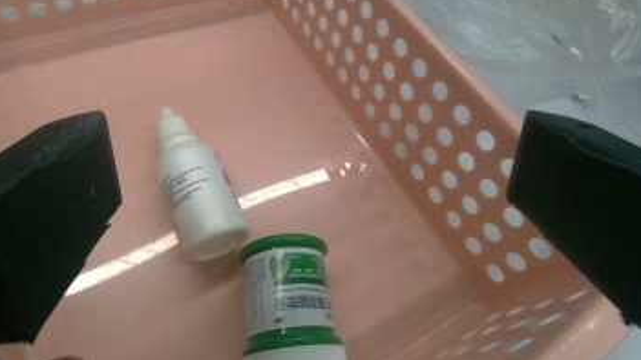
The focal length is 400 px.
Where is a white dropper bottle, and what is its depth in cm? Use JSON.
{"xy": [194, 192], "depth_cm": 17.6}
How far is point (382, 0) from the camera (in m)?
0.192
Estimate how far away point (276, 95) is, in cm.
25.1
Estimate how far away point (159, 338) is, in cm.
16.8
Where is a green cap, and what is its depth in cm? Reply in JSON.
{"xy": [287, 338], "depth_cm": 14.1}
